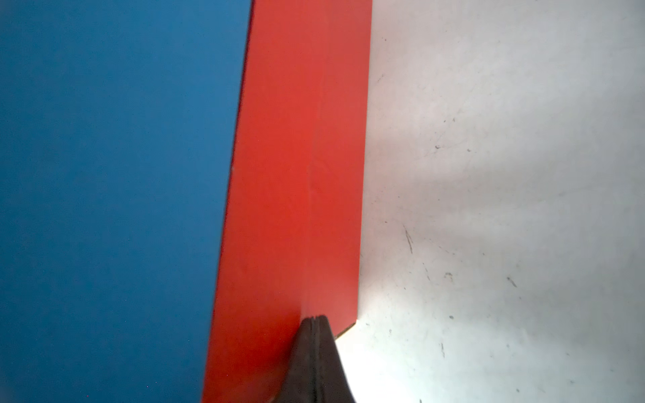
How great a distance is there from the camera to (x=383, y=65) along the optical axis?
181 millimetres

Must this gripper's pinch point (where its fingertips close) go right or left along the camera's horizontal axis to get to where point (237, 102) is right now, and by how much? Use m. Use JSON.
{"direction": "left", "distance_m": 0.022}

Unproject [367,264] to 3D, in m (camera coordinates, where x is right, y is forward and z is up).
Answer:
(0.036, 0.159, -0.042)

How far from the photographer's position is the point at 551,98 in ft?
0.41

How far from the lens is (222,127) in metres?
0.06

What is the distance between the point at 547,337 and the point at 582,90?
120 millimetres

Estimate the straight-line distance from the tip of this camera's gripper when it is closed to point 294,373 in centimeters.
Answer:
3.1

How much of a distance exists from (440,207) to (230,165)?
0.428 feet

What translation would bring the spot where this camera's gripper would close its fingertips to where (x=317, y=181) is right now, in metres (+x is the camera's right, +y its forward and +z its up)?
(0.000, 0.011, 0.059)

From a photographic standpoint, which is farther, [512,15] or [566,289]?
[512,15]

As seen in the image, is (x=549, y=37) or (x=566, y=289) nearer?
(x=566, y=289)

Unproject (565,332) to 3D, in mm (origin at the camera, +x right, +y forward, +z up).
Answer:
(117, 105, -57)

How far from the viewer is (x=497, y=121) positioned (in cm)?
13.6

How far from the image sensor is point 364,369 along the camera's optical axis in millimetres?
146

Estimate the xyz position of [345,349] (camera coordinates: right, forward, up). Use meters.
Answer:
(0.020, 0.155, -0.095)

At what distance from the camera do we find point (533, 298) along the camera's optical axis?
0.11 meters

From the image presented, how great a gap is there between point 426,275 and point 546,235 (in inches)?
2.40

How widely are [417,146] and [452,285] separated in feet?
0.28

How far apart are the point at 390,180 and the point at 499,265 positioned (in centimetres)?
7.6

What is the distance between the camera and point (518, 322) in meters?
0.11

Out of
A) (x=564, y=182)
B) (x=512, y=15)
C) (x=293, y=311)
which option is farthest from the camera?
(x=512, y=15)

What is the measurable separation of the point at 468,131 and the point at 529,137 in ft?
0.10

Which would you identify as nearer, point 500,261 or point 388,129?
point 500,261

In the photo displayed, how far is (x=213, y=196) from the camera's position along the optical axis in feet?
0.20

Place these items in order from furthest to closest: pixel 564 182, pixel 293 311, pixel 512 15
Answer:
pixel 512 15
pixel 564 182
pixel 293 311

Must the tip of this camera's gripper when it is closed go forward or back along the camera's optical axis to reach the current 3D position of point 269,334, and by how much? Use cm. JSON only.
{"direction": "back", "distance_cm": 1.8}

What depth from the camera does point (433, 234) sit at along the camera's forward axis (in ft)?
0.46
